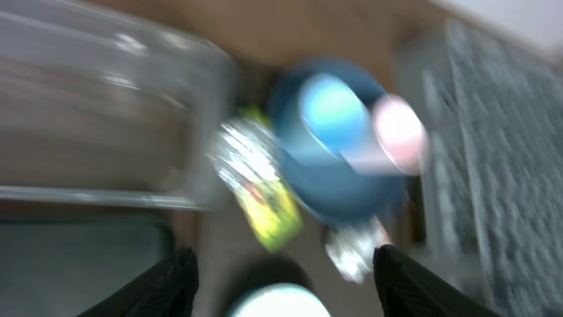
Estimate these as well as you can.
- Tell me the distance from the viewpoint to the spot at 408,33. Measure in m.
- 0.514 m
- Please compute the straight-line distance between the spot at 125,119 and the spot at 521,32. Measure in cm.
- 86.5 cm
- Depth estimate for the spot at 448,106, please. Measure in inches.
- 15.3 in
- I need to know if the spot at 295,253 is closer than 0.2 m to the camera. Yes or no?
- no
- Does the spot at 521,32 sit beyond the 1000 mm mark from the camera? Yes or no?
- no
